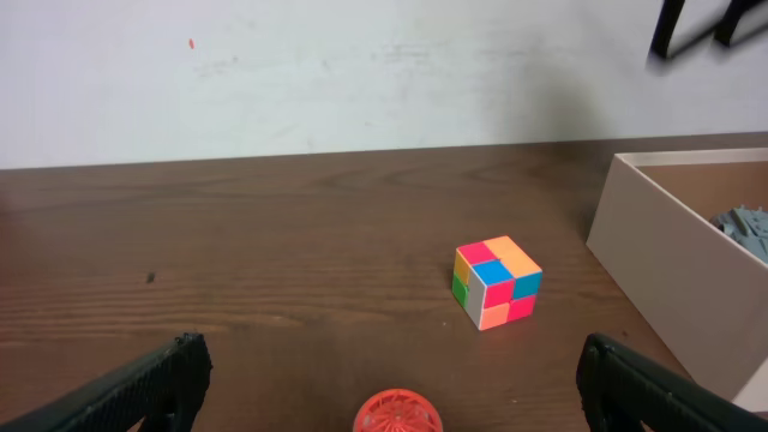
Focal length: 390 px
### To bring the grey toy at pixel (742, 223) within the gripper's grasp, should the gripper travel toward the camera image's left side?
no

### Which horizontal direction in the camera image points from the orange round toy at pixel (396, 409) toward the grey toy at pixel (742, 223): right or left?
right

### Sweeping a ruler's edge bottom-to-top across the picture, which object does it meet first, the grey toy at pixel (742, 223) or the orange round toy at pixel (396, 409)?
the orange round toy

